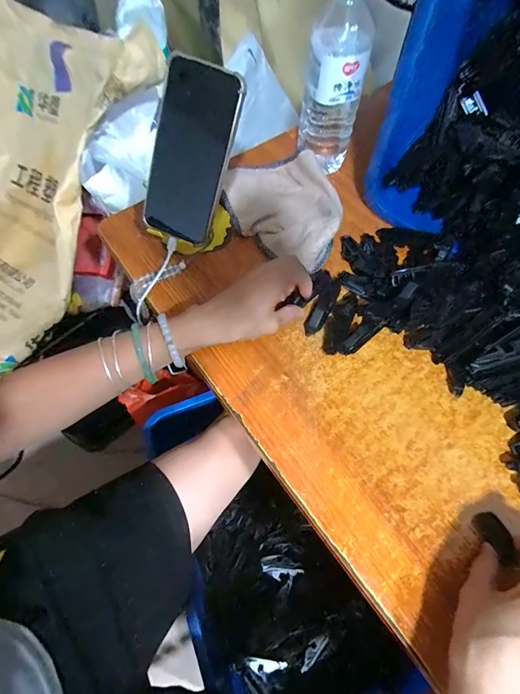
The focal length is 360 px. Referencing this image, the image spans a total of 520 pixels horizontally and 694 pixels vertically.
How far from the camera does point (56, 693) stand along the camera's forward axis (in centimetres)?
31.4

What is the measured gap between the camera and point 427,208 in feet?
1.52

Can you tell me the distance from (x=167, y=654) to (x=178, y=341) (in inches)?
29.12

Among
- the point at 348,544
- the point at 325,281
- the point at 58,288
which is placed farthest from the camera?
the point at 58,288

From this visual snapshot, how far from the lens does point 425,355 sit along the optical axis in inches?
15.75

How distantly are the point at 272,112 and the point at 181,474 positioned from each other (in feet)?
2.45

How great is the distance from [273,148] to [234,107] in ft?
0.74

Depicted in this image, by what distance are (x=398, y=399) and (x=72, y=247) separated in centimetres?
57.3

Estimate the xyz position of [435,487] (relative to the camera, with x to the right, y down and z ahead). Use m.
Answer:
(0.164, 0.131, 0.337)

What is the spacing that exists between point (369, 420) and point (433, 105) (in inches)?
15.26

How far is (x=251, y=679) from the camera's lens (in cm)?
60.5

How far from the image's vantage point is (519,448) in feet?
1.16

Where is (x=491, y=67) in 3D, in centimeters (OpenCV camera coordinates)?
(27.3, -32.9, 42.7)

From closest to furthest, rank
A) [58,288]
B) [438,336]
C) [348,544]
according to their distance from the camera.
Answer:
[348,544] → [438,336] → [58,288]

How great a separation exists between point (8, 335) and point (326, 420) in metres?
0.62

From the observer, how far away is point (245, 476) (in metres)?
0.54

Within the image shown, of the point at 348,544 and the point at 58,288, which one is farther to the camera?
the point at 58,288

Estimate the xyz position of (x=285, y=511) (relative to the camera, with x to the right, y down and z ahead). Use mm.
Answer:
(50, 326, 717)

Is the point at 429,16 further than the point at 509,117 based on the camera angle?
No

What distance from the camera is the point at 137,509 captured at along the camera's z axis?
463 mm

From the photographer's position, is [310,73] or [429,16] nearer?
[429,16]

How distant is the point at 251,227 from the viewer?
45.0 cm

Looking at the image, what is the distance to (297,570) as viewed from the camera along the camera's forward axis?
0.68m
